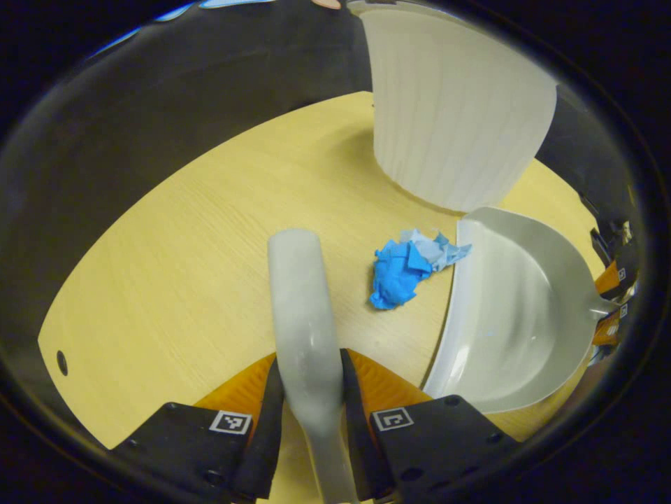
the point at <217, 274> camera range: 19.7 cm
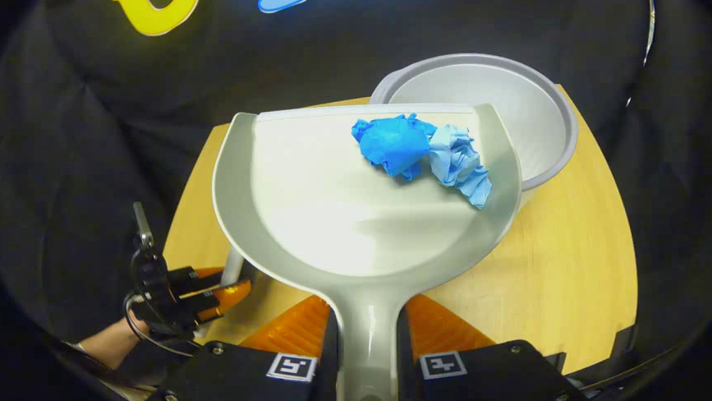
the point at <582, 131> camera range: 44.5 cm
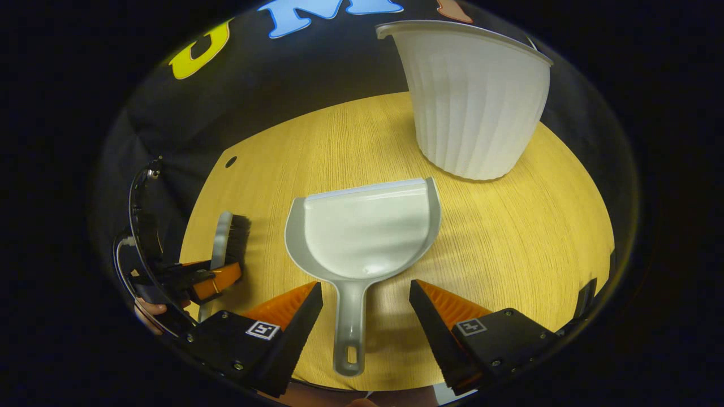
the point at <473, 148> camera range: 16.8 cm
